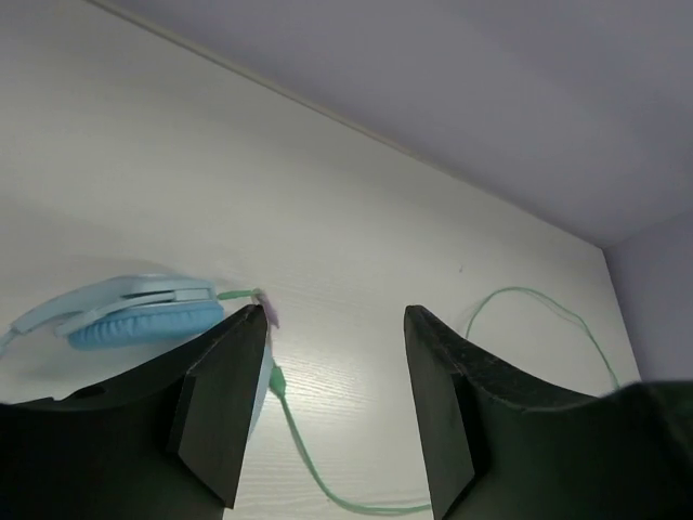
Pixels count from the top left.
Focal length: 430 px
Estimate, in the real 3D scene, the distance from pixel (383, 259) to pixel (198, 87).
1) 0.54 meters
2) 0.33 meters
2
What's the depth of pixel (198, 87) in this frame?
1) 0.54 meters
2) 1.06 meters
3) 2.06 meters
1
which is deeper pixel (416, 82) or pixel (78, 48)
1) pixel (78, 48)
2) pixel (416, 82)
2
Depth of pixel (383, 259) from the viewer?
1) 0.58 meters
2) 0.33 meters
1
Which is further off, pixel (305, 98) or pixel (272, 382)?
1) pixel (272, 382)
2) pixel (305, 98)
2
